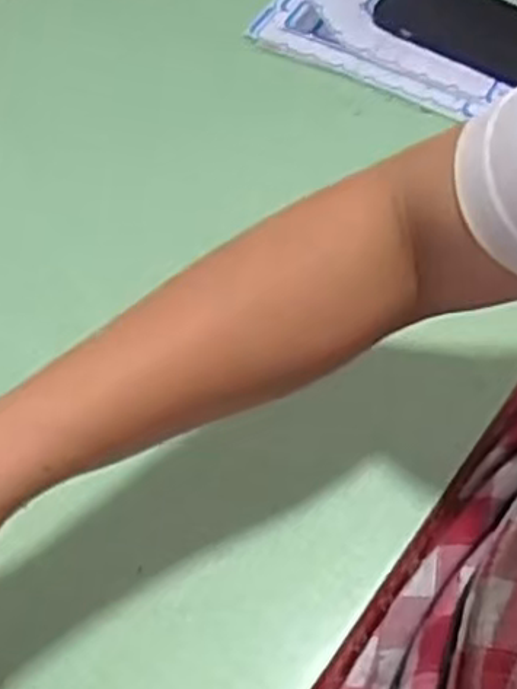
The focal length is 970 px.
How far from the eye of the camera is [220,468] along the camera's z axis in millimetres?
562

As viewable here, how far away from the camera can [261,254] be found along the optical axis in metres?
0.41

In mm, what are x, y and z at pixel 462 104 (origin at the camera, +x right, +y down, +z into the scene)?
(147, -174, 681)

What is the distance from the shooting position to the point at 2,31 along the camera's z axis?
75.0 centimetres

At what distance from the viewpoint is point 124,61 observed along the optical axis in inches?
29.63

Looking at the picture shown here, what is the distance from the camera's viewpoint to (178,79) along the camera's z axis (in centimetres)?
73.1

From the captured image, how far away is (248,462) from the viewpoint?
56.4 centimetres

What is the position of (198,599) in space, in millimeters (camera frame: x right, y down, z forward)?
(-30, 131, 509)

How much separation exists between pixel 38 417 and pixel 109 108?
0.40 m

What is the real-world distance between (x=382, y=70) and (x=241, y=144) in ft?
0.40

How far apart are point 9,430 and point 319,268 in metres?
0.14

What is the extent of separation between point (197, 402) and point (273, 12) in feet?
1.49

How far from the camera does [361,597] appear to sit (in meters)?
0.51

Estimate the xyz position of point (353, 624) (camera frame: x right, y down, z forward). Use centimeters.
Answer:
(5.0, 14.4, 50.6)

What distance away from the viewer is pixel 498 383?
0.58 meters

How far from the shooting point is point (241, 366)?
0.40 m

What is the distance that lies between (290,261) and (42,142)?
358 mm

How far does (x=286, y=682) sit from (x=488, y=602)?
0.14m
